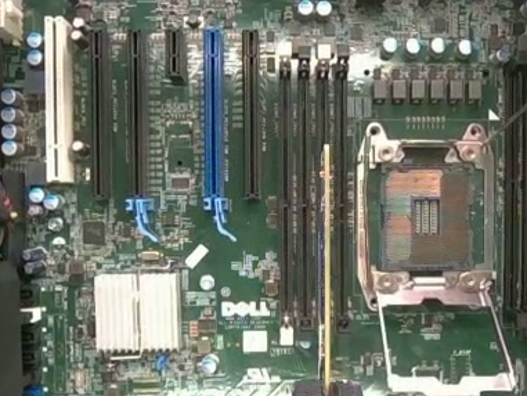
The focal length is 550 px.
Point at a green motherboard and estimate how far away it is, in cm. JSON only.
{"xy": [222, 266], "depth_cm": 30.1}
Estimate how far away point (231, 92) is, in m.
0.297
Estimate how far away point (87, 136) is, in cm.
29.5
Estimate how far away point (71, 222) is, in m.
0.297
